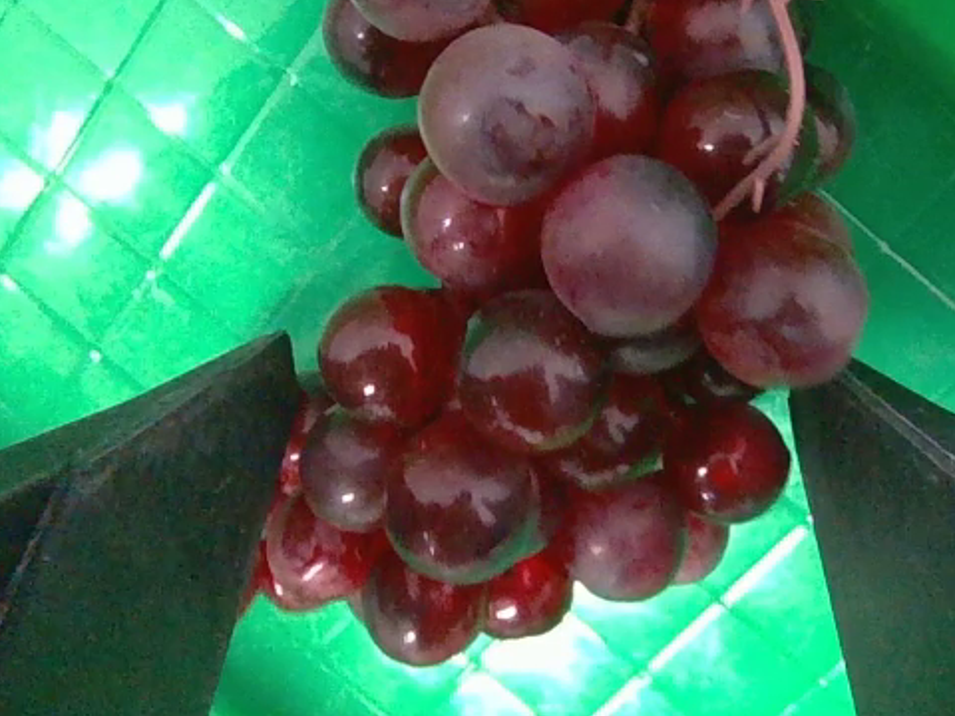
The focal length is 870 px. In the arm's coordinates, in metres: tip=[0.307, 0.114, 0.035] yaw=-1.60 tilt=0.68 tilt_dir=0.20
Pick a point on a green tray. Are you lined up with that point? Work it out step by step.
Green tray: at (42, 124)
Going straight down, the gripper lands at: (543, 359)
Error right in the image ≈ -0.111 m
Error up in the image ≈ 0.038 m
Image right, in the arm's axes = (cos(yaw), sin(yaw)) = (cos(-1.60), sin(-1.60)) = (-0.029, -1.000)
Image up, in the arm's axes = (-sin(yaw), cos(yaw)) = (1.000, -0.029)
Move = error right · image right + error up · image up = -0.111 · (-0.029, -1.000) + 0.038 · (1.000, -0.029) = (0.041, 0.110) m
New position = tip + move = (0.307, 0.114) + (0.041, 0.110) = (0.348, 0.224) m
Distance to move = √(0.041² + 0.110²) = 0.117 m
Lined up (within 0.02 m)? 0.117 ≥ 0.02, so no
